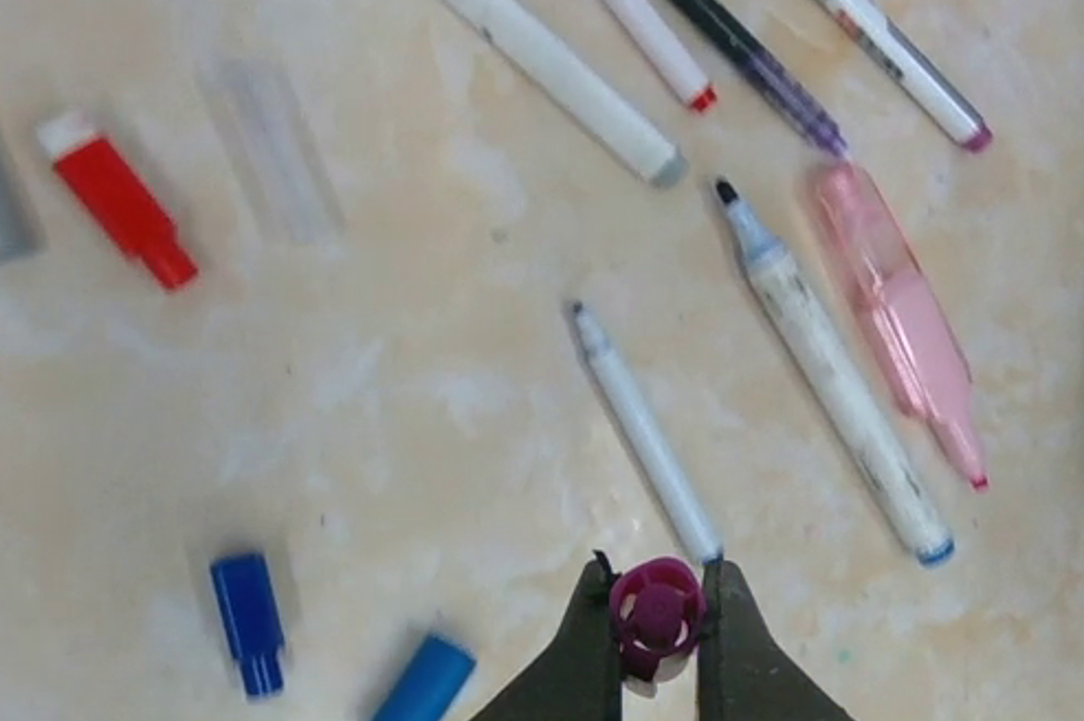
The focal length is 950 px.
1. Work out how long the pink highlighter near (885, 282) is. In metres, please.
Roughly 0.117 m
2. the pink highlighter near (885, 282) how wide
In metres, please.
Roughly 0.027 m
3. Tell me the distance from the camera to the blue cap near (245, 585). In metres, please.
Roughly 0.217 m
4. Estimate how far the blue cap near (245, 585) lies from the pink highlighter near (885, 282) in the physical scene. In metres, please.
Roughly 0.198 m
